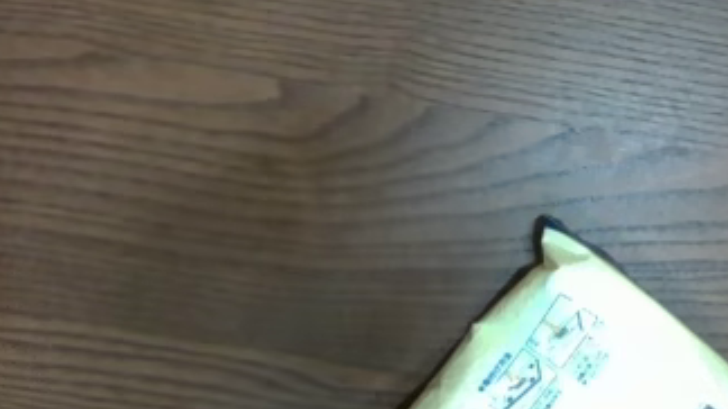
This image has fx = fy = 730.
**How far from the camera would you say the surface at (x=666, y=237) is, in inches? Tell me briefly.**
12.7 inches.

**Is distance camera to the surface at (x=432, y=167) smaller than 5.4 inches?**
No.

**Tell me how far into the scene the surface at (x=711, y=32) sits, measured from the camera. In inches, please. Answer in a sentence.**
It's about 12.5 inches away.

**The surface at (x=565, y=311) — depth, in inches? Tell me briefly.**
Close to 12.0 inches.

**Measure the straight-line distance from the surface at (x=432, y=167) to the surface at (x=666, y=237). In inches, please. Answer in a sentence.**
I get 4.4 inches.

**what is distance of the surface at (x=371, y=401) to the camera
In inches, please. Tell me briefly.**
Around 13.4 inches.

